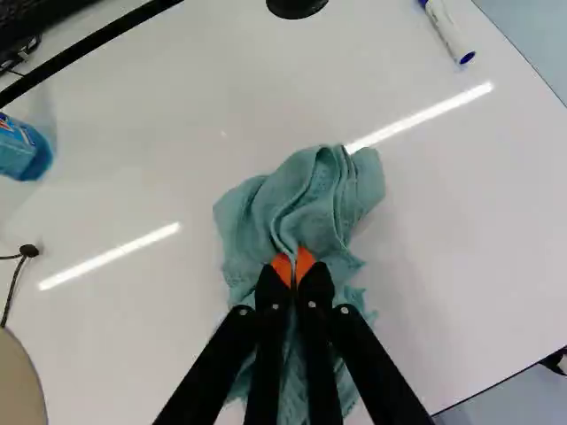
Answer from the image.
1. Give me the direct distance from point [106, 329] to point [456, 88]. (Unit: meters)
0.477 m
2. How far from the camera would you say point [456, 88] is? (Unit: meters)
0.237 m
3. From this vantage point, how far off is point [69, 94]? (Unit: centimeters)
30.4 cm
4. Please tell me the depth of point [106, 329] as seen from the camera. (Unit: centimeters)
23.0 cm
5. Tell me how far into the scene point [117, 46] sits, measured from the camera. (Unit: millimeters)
311 mm
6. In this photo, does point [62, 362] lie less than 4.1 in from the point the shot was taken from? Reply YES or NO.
NO
